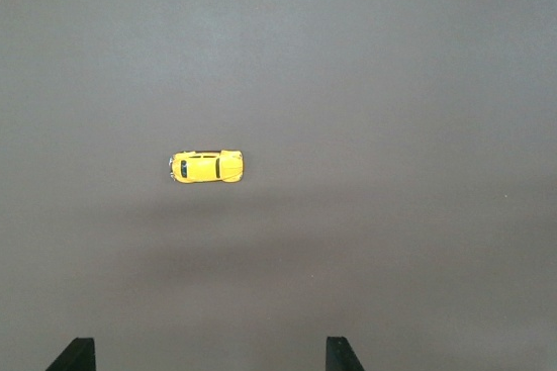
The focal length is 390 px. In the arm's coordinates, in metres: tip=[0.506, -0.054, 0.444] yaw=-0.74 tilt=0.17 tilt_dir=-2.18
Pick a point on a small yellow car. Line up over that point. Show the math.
Small yellow car: at (191, 166)
Going straight down, the gripper lands at: (222, 163)
Error right in the image ~ -0.045 m
Error up in the image ~ -0.002 m
Image right, in the arm's axes = (cos(yaw), sin(yaw)) = (cos(-0.74), sin(-0.74)) = (0.738, -0.674)
Image up, in the arm's axes = (-sin(yaw), cos(yaw)) = (0.674, 0.738)
Move = error right * image right + error up * image up = -0.045 * (0.738, -0.674) + (-0.002) * (0.674, 0.738) = (-0.035, 0.029) m
New position = tip + move = (0.506, -0.054) + (-0.035, 0.029) = (0.471, -0.025) m
Distance to move = sqrt((-0.035)**2 + 0.029**2) = 0.045 m
Lined up already (within 0.02 m)? 0.045 >= 0.02, so no
